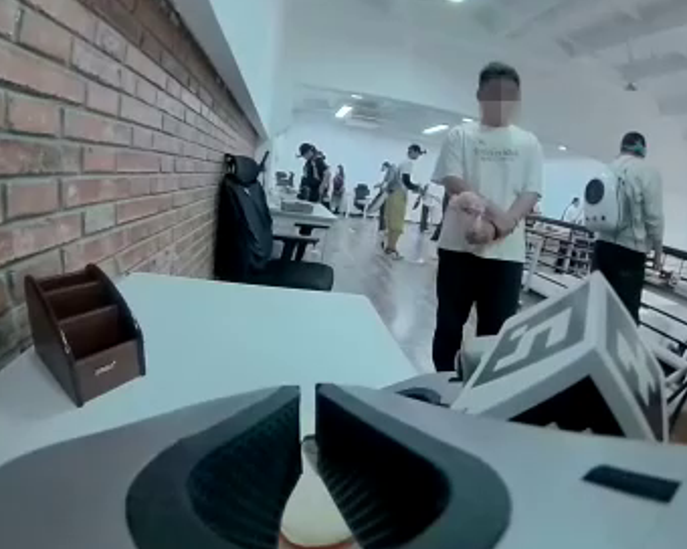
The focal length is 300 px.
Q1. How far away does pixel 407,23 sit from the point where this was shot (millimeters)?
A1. 2855 millimeters.

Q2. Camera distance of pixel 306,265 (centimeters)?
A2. 197.2 centimeters.

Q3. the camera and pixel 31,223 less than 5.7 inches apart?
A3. No.

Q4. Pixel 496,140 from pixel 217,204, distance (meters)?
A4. 1.412 meters.

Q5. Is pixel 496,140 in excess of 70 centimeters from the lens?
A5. Yes.

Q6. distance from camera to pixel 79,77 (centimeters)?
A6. 31.8 centimeters.

